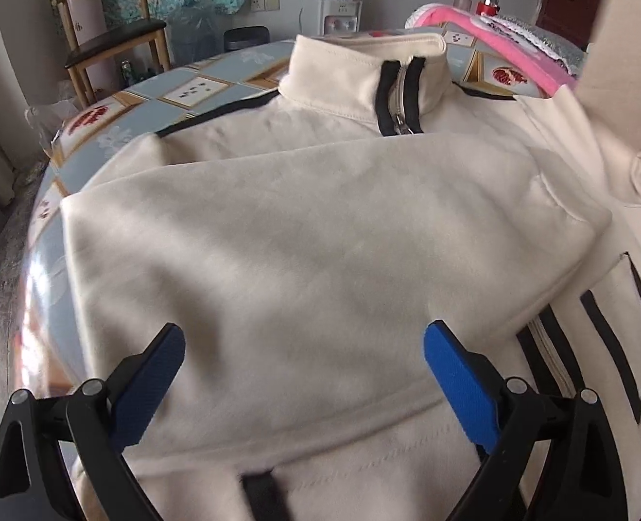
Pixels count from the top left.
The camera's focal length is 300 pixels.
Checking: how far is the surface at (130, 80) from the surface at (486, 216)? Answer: 173.0 cm.
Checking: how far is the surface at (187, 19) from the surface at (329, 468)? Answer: 165.9 cm.
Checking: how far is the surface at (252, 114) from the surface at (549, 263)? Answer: 25.1 cm.
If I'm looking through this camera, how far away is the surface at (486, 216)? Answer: 16.7 cm.
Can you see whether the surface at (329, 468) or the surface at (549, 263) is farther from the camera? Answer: The surface at (549, 263).
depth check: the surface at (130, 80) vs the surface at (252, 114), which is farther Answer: The surface at (130, 80).
